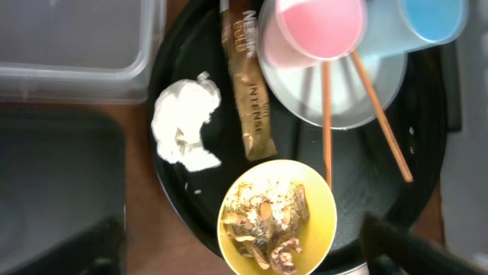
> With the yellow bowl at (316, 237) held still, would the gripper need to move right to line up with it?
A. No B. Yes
B.
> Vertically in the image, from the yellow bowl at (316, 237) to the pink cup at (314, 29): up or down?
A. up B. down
A.
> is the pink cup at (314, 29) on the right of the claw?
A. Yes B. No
A.
